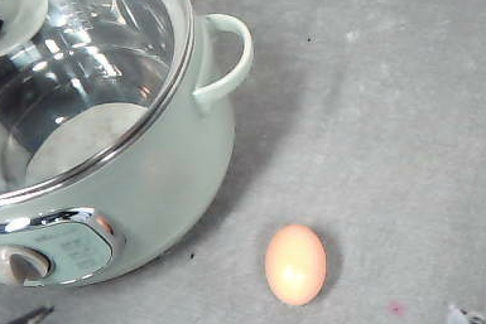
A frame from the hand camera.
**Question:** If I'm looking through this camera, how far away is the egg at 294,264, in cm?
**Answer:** Its depth is about 38.5 cm.

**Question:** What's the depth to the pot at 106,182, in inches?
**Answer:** 13.4 in, roughly.

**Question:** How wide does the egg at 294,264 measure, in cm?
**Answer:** Close to 4.4 cm.

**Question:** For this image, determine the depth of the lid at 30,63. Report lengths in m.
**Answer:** It's roughly 0.452 m from the lens.

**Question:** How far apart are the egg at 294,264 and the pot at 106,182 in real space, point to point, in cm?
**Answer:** I'd say 13.4 cm.

